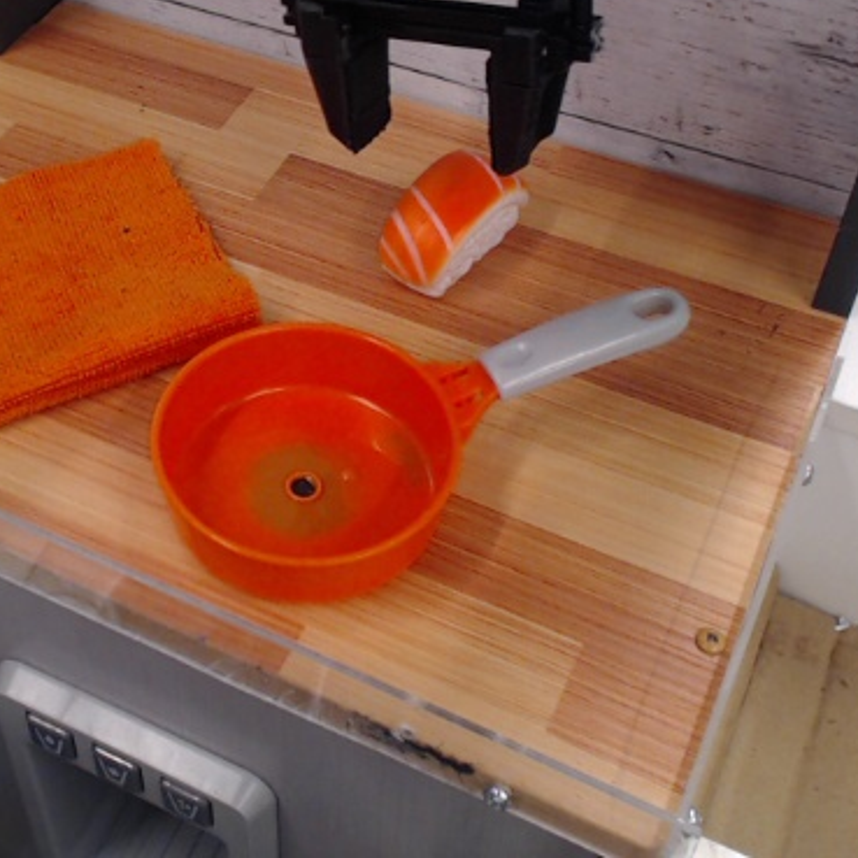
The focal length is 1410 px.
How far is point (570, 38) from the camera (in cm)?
39.5
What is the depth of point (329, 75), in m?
0.438
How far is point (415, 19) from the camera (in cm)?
41.9
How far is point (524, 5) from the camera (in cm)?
39.6
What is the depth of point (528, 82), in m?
0.399
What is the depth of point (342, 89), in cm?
43.8
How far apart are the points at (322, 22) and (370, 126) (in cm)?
4.6
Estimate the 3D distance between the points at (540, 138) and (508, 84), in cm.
3.7
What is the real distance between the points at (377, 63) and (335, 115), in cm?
2.3
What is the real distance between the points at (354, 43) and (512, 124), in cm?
5.8
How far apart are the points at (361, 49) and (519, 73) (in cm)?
6.6
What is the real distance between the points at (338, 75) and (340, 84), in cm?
0.3
